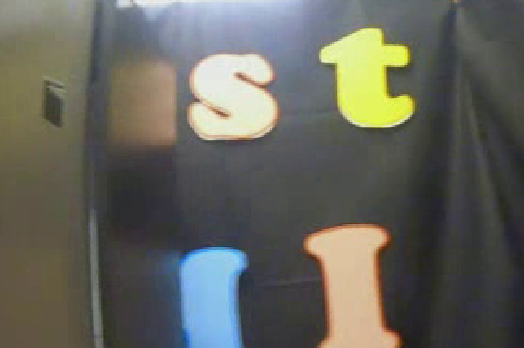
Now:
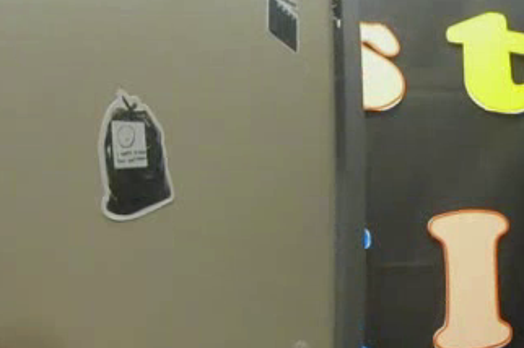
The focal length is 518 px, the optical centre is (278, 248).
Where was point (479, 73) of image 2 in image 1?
[352, 91]
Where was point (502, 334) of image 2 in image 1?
[388, 343]
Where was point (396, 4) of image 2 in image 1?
[271, 31]
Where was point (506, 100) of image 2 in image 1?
[381, 114]
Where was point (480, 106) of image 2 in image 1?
[354, 123]
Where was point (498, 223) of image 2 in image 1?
[377, 236]
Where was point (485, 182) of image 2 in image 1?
[366, 197]
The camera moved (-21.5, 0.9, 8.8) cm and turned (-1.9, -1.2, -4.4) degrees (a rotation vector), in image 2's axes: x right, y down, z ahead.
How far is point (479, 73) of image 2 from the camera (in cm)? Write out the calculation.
In image 1: (352, 91)
Lens distortion: too large to triangulate
Depth by eye ≈ 103.2 cm
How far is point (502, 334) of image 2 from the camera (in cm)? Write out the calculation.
In image 1: (388, 343)
Lens distortion: too large to triangulate
Depth by eye ≈ 99.4 cm
